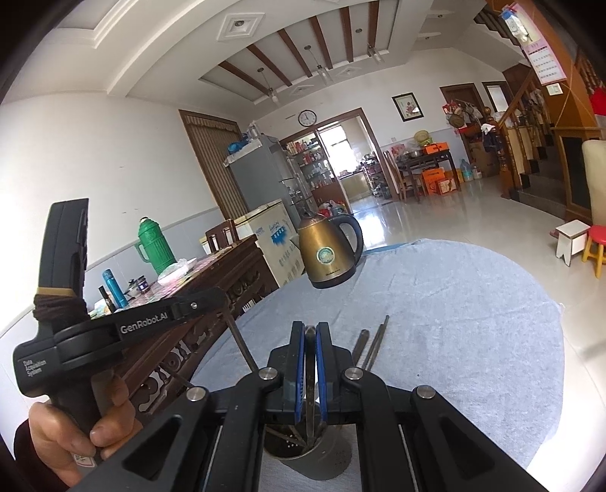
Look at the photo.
Input: Determine whether the spot at x=404, y=221 or the spot at x=399, y=313 is closer to the camera. Answer in JSON.
Output: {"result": "spot at x=399, y=313"}
Input: What is the Euclidean distance between the spot at x=201, y=109 and the spot at x=134, y=216 in centimetres? Answer in JSON.
Output: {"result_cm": 216}
Input: Could you check which is nearer to the camera, the spot at x=201, y=109 or the spot at x=134, y=216? Answer in JSON.
Output: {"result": "spot at x=134, y=216"}
Input: Give the 3D distance separating the spot at x=404, y=221 and the spot at x=204, y=131. (in centimetres) Answer in JSON.
Output: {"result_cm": 297}
Input: For this image, is the spot at x=204, y=131 less than 130 centimeters away from the camera? Answer in JSON.
Output: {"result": false}
Input: Compute the depth of the spot at x=478, y=193 in camera coordinates. (in centimetres) Answer in JSON.
Output: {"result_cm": 269}
